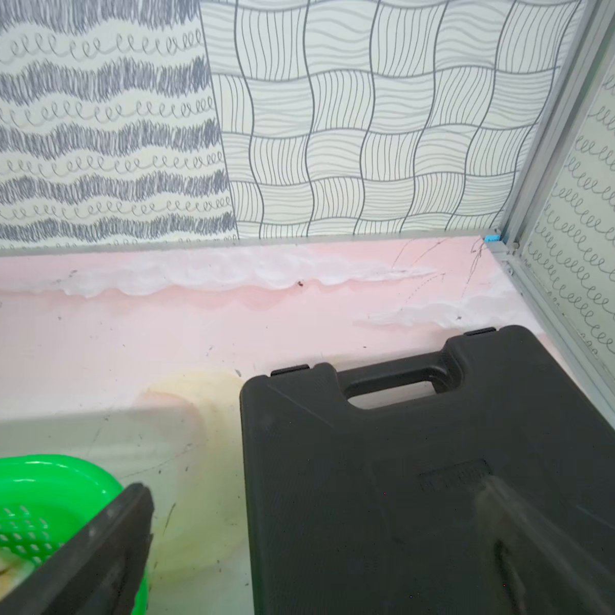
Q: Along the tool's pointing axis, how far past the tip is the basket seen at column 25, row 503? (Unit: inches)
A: 1.9
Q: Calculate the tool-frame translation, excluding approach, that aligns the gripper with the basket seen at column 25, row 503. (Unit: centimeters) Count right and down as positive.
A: -14.3, 7.4
